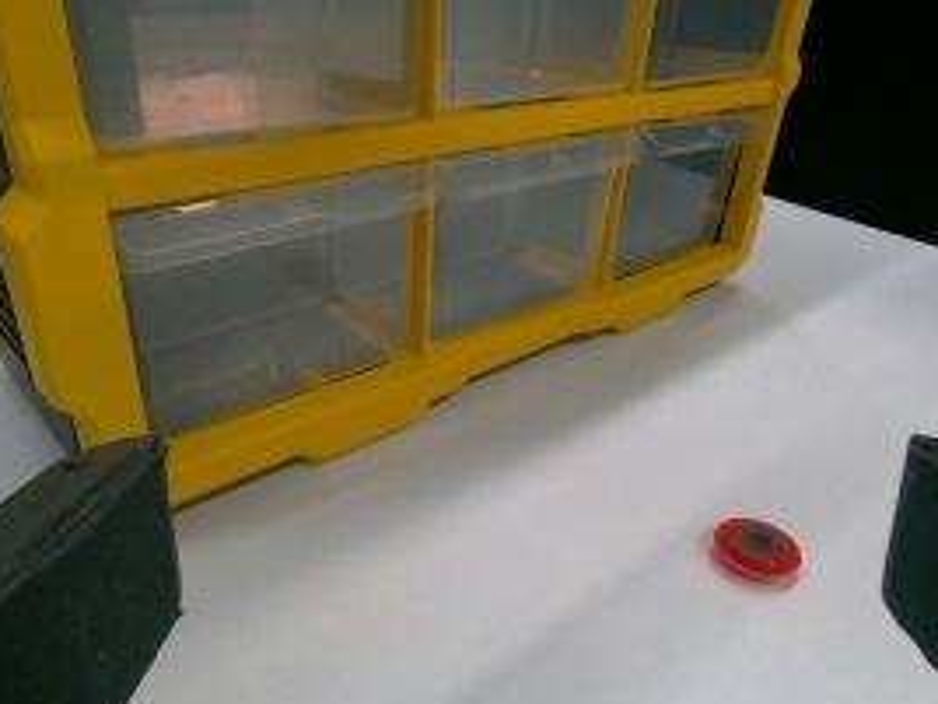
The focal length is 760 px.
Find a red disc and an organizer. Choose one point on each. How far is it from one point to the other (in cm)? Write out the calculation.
Red disc: at (761, 551), depth ≈ 25.7 cm
Organizer: at (302, 201), depth ≈ 24.2 cm
Offset across the image ≈ 19.1 cm
Depth offset = 25.7 - 24.2 = 1.5 cm
Distance = √(offset across the image² + depth offset²) = √(19.1² + 1.5²) = 19.2 cm
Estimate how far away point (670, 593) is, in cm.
24.9
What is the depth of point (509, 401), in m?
0.34
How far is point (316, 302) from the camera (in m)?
0.28
